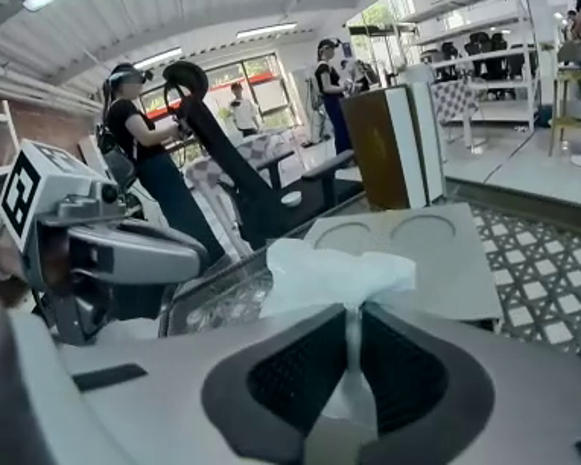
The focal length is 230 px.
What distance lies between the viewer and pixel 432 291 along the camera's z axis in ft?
0.594

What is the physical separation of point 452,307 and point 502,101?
3932 millimetres

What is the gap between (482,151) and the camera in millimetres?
1673

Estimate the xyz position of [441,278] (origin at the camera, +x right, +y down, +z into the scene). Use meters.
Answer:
(0.138, 0.049, 0.185)

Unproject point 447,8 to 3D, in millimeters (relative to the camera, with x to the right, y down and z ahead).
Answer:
(1987, -3126, 1740)

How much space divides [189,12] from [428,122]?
13.680 ft

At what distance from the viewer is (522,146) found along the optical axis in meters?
1.407

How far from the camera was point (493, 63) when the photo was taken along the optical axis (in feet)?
6.232

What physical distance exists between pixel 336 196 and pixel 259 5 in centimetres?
426.6

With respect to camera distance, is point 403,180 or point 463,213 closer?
point 463,213

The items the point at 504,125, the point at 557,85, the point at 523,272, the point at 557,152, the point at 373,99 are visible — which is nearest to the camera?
the point at 523,272

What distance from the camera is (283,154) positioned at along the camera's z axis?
130.2 centimetres

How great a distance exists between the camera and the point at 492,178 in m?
1.293

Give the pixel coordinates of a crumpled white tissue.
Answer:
(330, 263)

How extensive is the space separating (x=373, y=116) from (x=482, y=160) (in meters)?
2.084

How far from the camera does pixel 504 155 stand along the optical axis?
1.445 m

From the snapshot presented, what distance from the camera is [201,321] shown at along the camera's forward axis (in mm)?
377

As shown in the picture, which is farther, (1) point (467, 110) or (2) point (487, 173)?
(1) point (467, 110)
